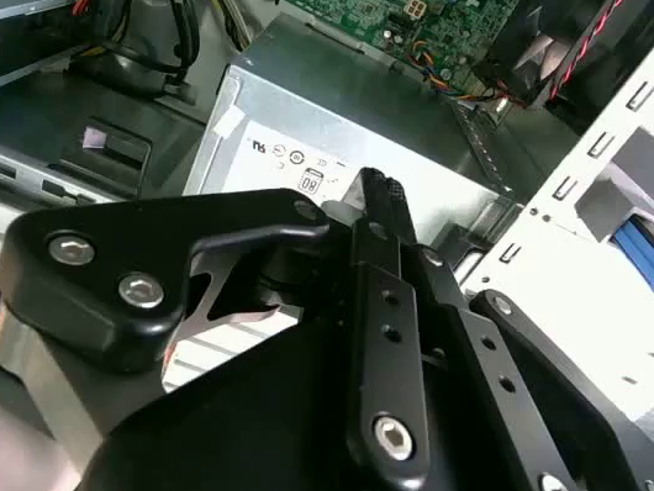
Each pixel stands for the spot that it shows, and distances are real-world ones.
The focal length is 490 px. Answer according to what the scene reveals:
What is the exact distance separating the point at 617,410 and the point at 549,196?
0.423 ft

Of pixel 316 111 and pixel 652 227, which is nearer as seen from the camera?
pixel 316 111

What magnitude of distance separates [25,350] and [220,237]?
0.118 feet

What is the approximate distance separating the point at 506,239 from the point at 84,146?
19.5 cm

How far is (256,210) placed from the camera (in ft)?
0.351

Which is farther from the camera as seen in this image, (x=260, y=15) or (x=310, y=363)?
(x=260, y=15)

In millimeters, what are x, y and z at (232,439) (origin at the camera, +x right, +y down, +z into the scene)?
(-12, 25, 63)

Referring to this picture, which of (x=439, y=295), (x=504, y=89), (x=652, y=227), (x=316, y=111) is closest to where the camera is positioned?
(x=439, y=295)

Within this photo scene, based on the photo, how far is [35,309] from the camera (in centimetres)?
7.2

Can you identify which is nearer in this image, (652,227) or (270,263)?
(270,263)

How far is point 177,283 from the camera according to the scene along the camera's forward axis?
0.256 feet

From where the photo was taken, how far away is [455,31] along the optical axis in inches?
12.23

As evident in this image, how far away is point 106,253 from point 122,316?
14mm

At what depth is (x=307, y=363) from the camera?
0.081 metres

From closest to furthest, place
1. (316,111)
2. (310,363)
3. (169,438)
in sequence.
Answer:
1. (169,438)
2. (310,363)
3. (316,111)

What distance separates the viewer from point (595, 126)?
0.185 meters

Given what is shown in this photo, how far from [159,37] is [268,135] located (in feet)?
0.593

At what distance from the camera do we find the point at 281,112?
0.206 m

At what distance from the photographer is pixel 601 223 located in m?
0.368

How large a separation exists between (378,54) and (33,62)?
209mm

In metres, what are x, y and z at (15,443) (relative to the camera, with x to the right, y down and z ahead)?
(-0.253, 0.161, 0.404)

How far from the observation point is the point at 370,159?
0.706ft

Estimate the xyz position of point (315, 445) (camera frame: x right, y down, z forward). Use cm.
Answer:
(-0.2, 2.7, 6.8)
